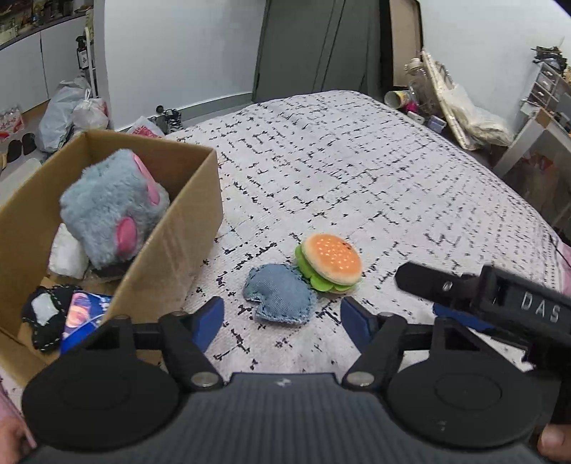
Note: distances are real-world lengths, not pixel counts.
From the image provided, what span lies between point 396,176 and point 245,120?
0.250m

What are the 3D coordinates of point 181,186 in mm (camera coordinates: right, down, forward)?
(-86, -44, 213)

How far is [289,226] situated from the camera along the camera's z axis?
269 mm

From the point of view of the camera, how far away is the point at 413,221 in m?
0.296

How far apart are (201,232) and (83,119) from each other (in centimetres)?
120.1

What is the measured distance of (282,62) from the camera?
125.7 centimetres

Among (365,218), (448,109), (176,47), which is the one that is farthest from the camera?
(176,47)

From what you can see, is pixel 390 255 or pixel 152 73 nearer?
pixel 390 255

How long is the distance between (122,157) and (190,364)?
0.158 metres

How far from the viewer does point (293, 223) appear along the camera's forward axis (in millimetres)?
271

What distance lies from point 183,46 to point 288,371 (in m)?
1.386

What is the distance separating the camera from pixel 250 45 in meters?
1.234

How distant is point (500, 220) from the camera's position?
1.123ft

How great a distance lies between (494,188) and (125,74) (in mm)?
1379

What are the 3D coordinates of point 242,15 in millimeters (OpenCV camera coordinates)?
(-216, -1197, 1040)

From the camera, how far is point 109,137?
19.1 centimetres

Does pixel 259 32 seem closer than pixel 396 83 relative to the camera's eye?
No

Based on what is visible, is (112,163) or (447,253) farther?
(447,253)

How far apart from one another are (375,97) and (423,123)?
0.549 feet

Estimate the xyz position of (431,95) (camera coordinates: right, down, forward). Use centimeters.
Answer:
(46.4, -44.1, 64.2)

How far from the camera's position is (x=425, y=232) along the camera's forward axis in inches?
11.27

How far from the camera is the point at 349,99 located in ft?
1.843

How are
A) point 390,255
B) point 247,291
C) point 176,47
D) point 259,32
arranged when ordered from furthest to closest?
point 259,32 > point 176,47 > point 390,255 > point 247,291
